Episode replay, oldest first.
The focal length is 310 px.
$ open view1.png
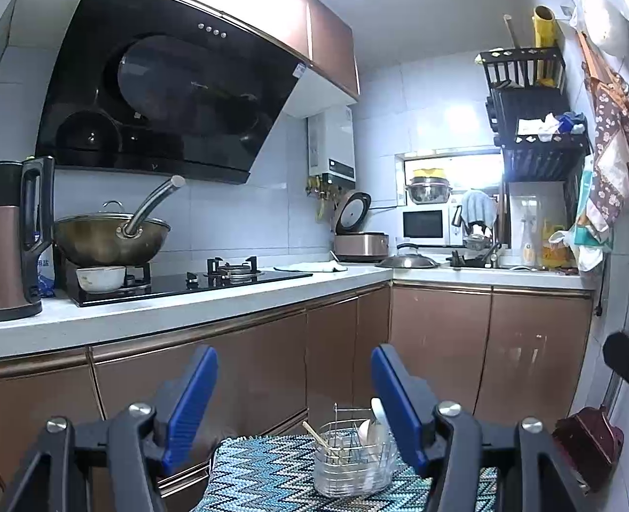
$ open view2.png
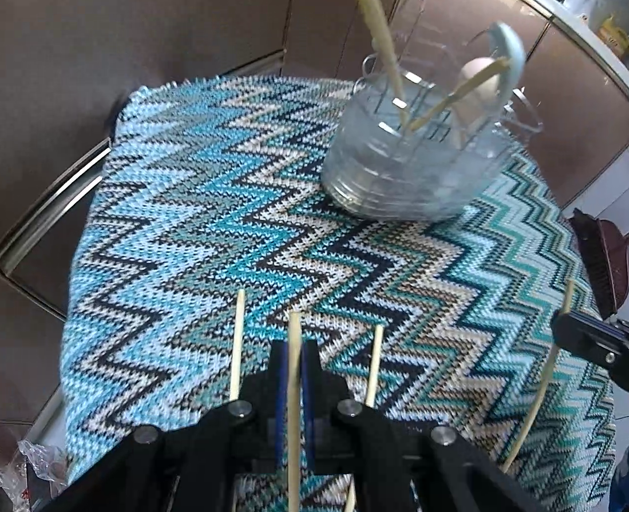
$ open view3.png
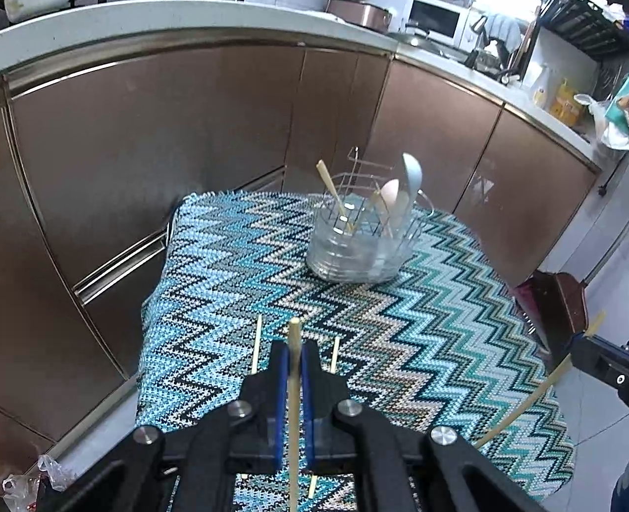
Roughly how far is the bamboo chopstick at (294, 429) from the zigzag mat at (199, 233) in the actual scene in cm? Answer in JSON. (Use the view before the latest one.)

{"result_cm": 15.1}

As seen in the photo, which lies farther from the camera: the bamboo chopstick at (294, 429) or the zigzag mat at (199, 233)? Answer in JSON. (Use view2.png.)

{"result": "zigzag mat"}

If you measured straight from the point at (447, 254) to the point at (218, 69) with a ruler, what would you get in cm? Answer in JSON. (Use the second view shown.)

{"result_cm": 39.3}

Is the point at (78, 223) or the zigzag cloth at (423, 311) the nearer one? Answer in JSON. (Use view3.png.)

{"result": "point at (78, 223)"}

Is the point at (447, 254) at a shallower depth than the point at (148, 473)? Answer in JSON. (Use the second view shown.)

{"result": false}

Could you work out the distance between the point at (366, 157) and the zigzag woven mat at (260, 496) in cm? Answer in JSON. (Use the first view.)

{"result_cm": 192.4}

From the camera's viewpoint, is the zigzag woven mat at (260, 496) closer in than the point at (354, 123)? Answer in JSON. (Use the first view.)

{"result": true}

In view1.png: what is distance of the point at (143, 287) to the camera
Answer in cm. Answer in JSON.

{"result_cm": 64.5}

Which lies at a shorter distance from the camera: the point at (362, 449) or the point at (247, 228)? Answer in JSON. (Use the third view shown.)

{"result": "point at (362, 449)"}

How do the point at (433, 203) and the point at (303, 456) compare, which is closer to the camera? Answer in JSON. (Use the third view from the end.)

{"result": "point at (303, 456)"}

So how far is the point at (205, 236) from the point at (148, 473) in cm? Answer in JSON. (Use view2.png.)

{"result_cm": 18.0}

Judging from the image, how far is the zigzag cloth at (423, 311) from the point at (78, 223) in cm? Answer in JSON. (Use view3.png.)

{"result_cm": 50.5}

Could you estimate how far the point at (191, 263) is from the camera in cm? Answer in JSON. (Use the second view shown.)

{"result_cm": 19.9}

